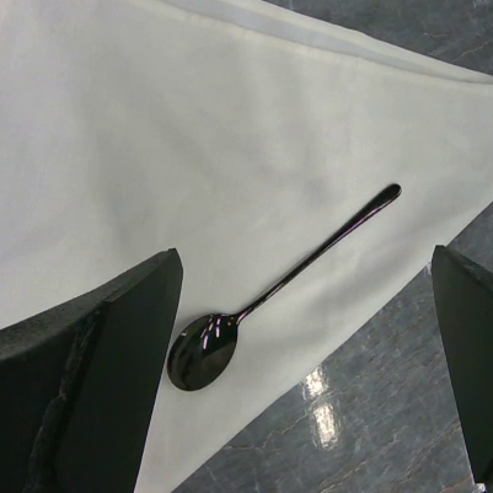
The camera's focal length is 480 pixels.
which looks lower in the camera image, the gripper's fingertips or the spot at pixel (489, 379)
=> The spot at pixel (489, 379)
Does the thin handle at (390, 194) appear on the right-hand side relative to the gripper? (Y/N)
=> Y
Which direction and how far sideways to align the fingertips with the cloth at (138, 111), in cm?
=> Left: 10.8 centimeters
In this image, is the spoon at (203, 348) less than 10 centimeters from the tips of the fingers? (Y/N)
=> N
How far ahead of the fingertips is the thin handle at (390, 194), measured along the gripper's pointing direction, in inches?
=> 6.2 inches
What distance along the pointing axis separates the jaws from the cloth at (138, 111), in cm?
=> 15.8 centimeters
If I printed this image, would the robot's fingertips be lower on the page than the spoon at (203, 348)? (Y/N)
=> N
